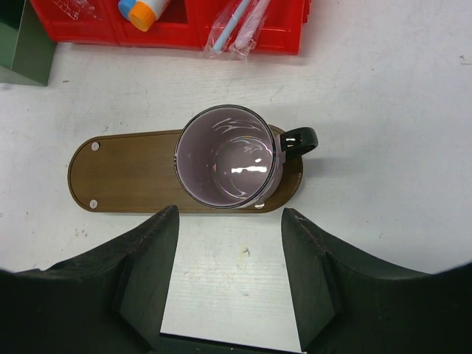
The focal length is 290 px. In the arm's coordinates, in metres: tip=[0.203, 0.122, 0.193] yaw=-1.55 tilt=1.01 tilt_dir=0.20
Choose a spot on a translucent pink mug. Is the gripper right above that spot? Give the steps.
Translucent pink mug: pixel (230, 158)
Spot straight below the gripper: (275, 211)
Offset right in the picture ~ -0.050 m
Offset up in the picture ~ 0.060 m
Picture right, in the arm's axes = (cos(yaw), sin(yaw)) = (cos(-1.55), sin(-1.55)) = (0.021, -1.000)
Picture up, in the arm's axes = (-sin(yaw), cos(yaw)) = (1.000, 0.021)
Move = offset right * picture right + offset up * picture up = -0.050 * (0.021, -1.000) + 0.060 * (1.000, 0.021) = (0.059, 0.051) m
Goal = tip + move = (0.203, 0.122) + (0.059, 0.051) = (0.262, 0.173) m
Length of the move = sqrt(0.059**2 + 0.051**2) = 0.078 m
Lined up (within 0.02 m)? 0.078 >= 0.02, so no
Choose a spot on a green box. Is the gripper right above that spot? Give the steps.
Green box: pixel (26, 48)
Spot straight below the gripper: (275, 211)
Offset right in the picture ~ -0.345 m
Offset up in the picture ~ 0.230 m
Picture right, in the arm's axes = (cos(yaw), sin(yaw)) = (cos(-1.55), sin(-1.55)) = (0.021, -1.000)
Picture up, in the arm's axes = (-sin(yaw), cos(yaw)) = (1.000, 0.021)
Move = offset right * picture right + offset up * picture up = -0.345 * (0.021, -1.000) + 0.230 * (1.000, 0.021) = (0.223, 0.350) m
Goal = tip + move = (0.203, 0.122) + (0.223, 0.350) = (0.426, 0.472) m
Length of the move = sqrt(0.223**2 + 0.350**2) = 0.415 m
Lined up (within 0.02 m)? 0.415 >= 0.02, so no
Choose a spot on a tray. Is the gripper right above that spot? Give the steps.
Tray: pixel (127, 176)
Spot straight below the gripper: (275, 211)
Offset right in the picture ~ -0.185 m
Offset up in the picture ~ 0.043 m
Picture right, in the arm's axes = (cos(yaw), sin(yaw)) = (cos(-1.55), sin(-1.55)) = (0.021, -1.000)
Picture up, in the arm's axes = (-sin(yaw), cos(yaw)) = (1.000, 0.021)
Move = offset right * picture right + offset up * picture up = -0.185 * (0.021, -1.000) + 0.043 * (1.000, 0.021) = (0.039, 0.186) m
Goal = tip + move = (0.203, 0.122) + (0.039, 0.186) = (0.242, 0.308) m
Length of the move = sqrt(0.039**2 + 0.186**2) = 0.190 m
Lined up (within 0.02 m)? 0.190 >= 0.02, so no
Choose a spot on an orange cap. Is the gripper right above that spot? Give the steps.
Orange cap: pixel (143, 18)
Spot straight below the gripper: (275, 211)
Offset right in the picture ~ -0.142 m
Offset up in the picture ~ 0.223 m
Picture right, in the arm's axes = (cos(yaw), sin(yaw)) = (cos(-1.55), sin(-1.55)) = (0.021, -1.000)
Picture up, in the arm's axes = (-sin(yaw), cos(yaw)) = (1.000, 0.021)
Move = offset right * picture right + offset up * picture up = -0.142 * (0.021, -1.000) + 0.223 * (1.000, 0.021) = (0.220, 0.147) m
Goal = tip + move = (0.203, 0.122) + (0.220, 0.147) = (0.423, 0.269) m
Length of the move = sqrt(0.220**2 + 0.147**2) = 0.265 m
Lined up (within 0.02 m)? 0.265 >= 0.02, so no
